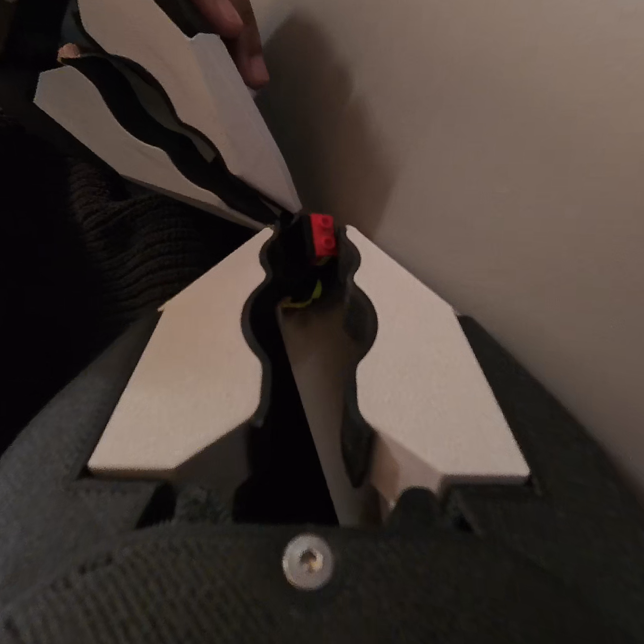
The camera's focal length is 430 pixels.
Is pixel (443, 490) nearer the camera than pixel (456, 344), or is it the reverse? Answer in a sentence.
Pixel (443, 490) is the nearer one.
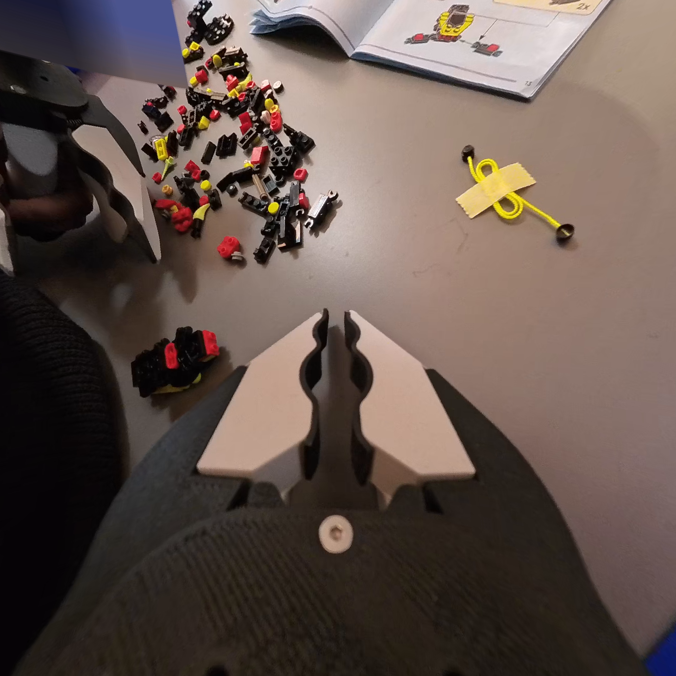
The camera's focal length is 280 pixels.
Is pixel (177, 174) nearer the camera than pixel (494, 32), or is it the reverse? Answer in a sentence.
Pixel (494, 32) is the nearer one.
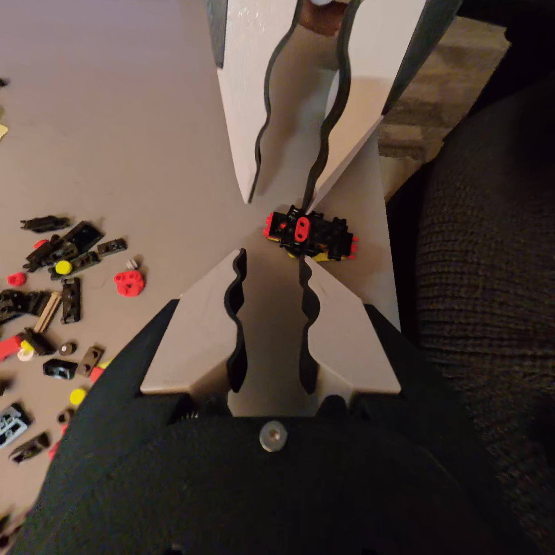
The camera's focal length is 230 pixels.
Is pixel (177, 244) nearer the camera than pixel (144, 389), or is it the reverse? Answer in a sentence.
Pixel (144, 389) is the nearer one.
